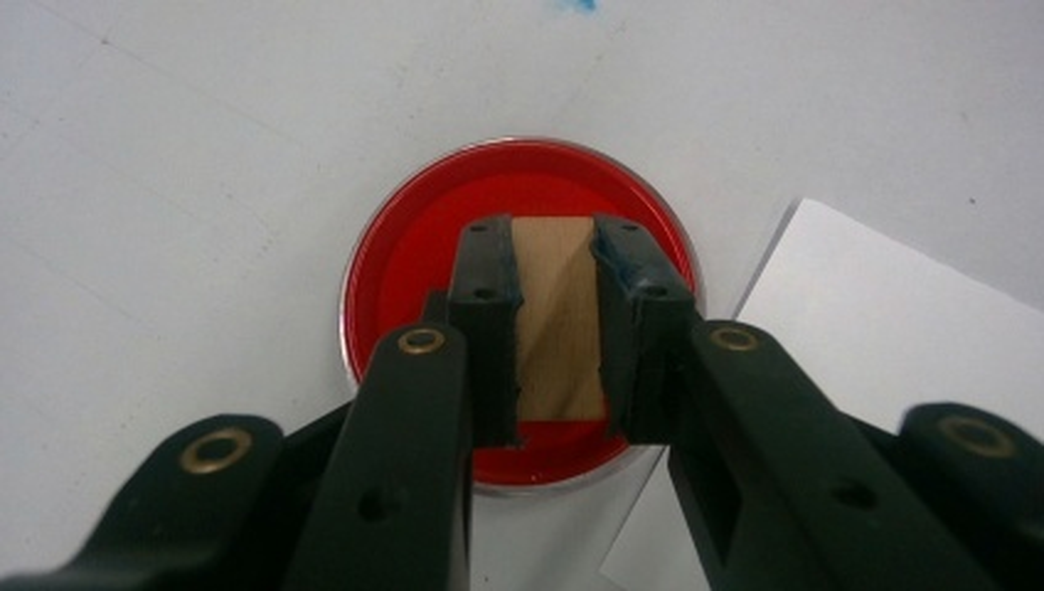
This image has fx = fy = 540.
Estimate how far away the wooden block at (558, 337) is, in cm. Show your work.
True size: about 3.5 cm
Edges: (556, 216), (561, 421)
Size in pixels = sqrt((561 - 556)^2 + (421 - 216)^2) = 205 px
Distance from the camera = focal length * true size / size in pixels = 540 * 3.5 / 205 = 9.2 cm
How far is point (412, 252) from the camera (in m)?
0.120
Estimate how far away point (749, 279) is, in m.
0.127
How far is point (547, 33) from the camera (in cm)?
14.6
